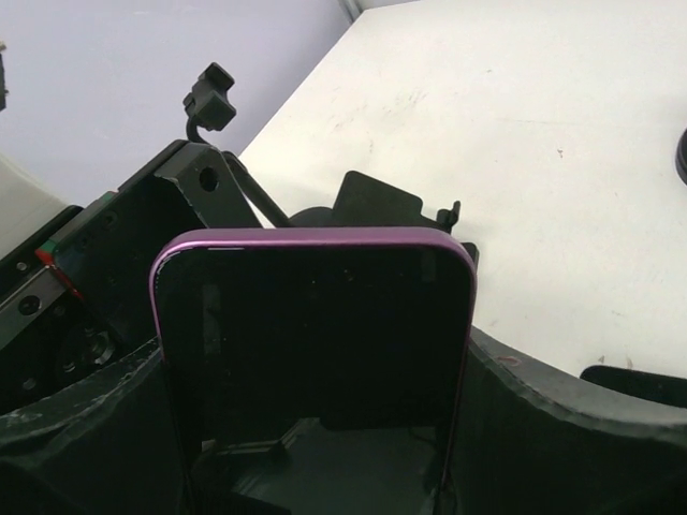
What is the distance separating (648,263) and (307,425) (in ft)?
1.07

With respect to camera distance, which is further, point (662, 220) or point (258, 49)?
point (258, 49)

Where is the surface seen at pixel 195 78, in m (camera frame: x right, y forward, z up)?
(-0.234, 0.721, 0.283)

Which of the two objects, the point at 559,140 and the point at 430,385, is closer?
the point at 430,385

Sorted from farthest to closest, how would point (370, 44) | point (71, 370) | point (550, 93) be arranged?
point (370, 44) > point (550, 93) > point (71, 370)

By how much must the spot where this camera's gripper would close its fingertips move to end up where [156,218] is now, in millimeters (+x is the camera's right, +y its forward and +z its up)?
(-54, 6, 32)

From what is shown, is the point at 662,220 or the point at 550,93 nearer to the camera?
the point at 662,220

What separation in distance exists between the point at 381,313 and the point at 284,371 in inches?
1.01

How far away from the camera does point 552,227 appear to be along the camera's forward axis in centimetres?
39.8

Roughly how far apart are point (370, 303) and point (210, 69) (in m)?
0.38

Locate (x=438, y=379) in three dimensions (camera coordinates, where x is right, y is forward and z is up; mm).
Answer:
(22, 108, -28)

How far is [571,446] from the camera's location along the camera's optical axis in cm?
7.5

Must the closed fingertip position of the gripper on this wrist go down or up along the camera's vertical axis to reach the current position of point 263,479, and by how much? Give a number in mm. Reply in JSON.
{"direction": "down", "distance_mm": 37}

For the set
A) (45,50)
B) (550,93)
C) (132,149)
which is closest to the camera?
(550,93)

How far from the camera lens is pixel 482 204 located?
45.0 cm

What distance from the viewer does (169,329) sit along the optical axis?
0.319 ft

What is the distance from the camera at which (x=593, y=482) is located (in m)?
0.07

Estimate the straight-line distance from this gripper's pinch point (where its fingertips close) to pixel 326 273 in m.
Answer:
0.06

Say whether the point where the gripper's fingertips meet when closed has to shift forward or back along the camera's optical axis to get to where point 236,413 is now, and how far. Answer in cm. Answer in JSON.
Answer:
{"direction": "back", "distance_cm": 4.2}

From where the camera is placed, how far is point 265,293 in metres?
0.10

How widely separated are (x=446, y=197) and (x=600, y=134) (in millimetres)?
147

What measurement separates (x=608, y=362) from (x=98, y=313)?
1.021 feet

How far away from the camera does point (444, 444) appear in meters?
0.12

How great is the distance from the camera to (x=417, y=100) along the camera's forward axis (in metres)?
0.61

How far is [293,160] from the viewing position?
669 millimetres

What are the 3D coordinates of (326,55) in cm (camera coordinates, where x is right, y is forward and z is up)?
(-3.1, 82.8, 36.1)

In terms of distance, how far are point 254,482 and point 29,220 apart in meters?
0.11
